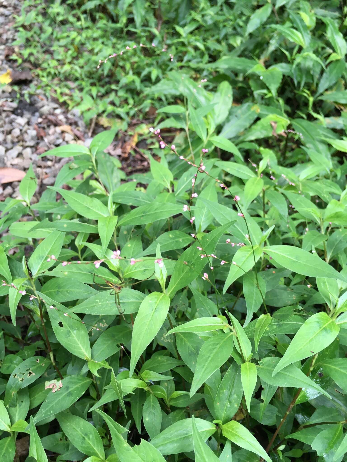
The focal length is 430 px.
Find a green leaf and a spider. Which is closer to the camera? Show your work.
Green leaf: pixel (147, 324), depth ≈ 45.2 cm
Spider: pixel (113, 292), depth ≈ 51.3 cm
Comparison: 45.2 < 51.3
Answer: green leaf
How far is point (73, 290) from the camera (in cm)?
54.6
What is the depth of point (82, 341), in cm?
52.7
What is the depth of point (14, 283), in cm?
53.3
